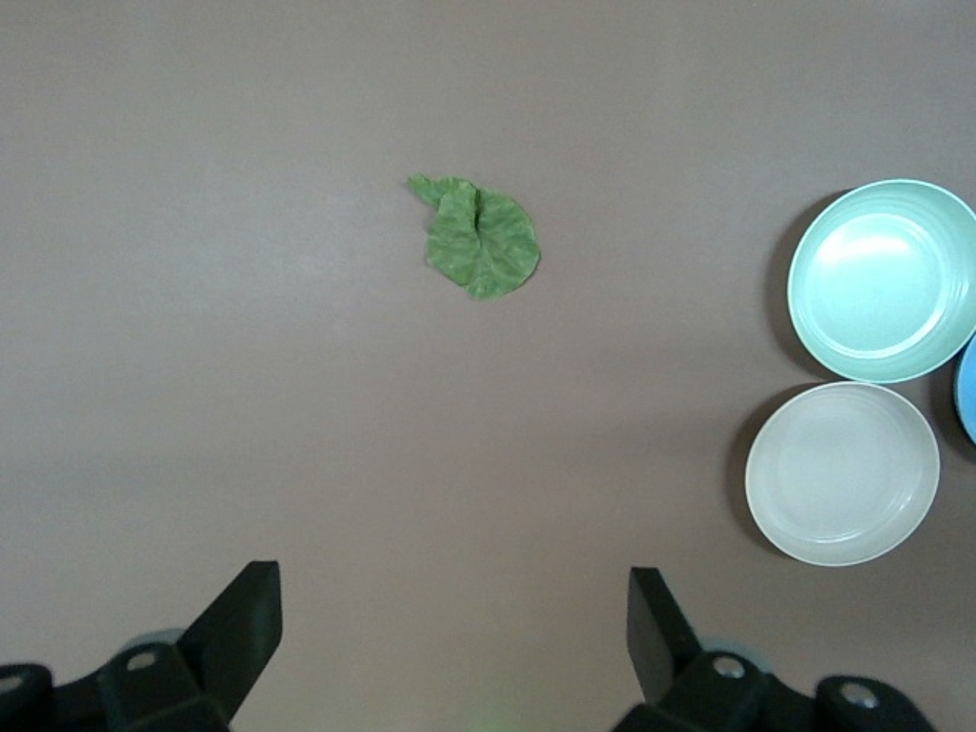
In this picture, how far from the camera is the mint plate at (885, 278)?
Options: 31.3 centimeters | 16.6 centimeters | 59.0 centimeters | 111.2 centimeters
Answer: 59.0 centimeters
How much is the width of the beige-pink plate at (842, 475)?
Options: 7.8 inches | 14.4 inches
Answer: 7.8 inches
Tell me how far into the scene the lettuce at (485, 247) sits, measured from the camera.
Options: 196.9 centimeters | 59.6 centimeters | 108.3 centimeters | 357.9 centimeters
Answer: 59.6 centimeters
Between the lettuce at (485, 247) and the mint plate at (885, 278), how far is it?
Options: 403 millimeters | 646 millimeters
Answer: 403 millimeters
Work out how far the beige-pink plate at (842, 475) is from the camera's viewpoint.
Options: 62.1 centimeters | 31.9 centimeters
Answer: 62.1 centimeters
